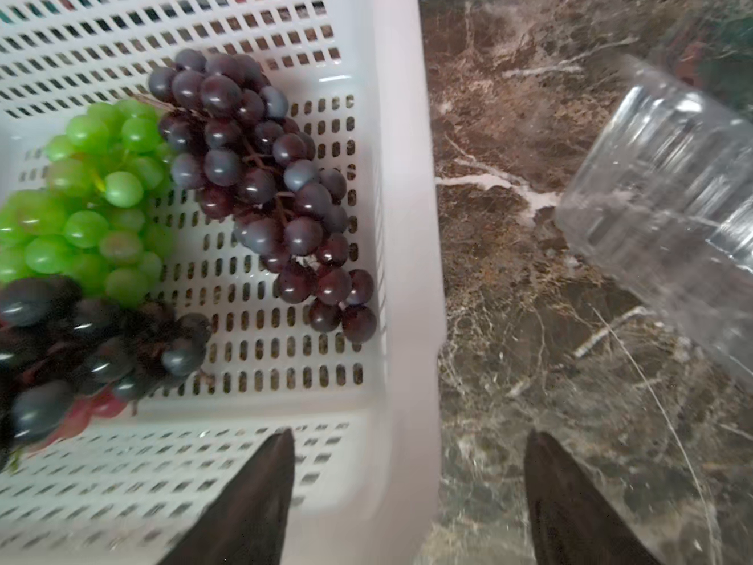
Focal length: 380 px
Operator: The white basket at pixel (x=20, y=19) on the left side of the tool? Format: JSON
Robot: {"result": true}
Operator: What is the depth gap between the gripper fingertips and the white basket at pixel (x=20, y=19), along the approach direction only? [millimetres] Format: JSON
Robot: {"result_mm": 184}
